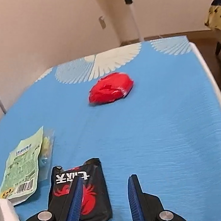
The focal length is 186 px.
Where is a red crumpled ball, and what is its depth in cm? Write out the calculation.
Location: (111, 87)
Edge pixels: (88, 97), (132, 79)
Apparent span = √((132 - 88)² + (97 - 79)²) = 48 px
Actual span ≈ 8.4 cm
Depth = focal length × actual span / apparent span = 186 × 8.4 / 48 = 32.6 cm
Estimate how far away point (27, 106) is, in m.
0.42
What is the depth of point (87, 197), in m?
0.18
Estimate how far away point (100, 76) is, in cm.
40.4
